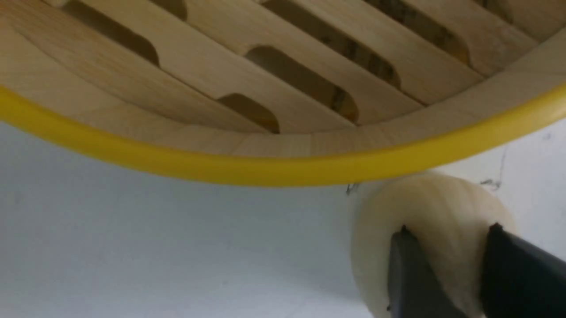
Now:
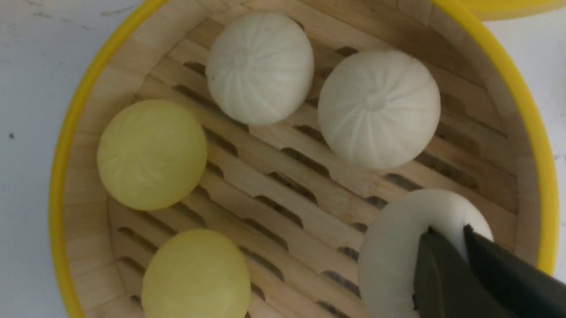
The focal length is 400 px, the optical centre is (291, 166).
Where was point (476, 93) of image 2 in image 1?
out of view
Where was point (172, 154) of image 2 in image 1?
out of view
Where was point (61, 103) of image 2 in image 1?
out of view
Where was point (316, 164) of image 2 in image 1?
out of view
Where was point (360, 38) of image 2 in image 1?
out of view
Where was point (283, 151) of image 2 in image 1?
out of view
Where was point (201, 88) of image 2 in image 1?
out of view
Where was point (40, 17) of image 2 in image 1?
out of view
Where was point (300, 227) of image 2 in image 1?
out of view
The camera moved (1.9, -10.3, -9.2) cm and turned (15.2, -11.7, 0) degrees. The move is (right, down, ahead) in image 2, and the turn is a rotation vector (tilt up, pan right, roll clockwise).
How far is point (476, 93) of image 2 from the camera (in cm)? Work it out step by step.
Same point in image 1: out of view, so can't triangulate
Depth ≈ 17.9 cm
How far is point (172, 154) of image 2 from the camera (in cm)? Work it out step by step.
Same point in image 1: out of view, so can't triangulate
Depth ≈ 18.9 cm
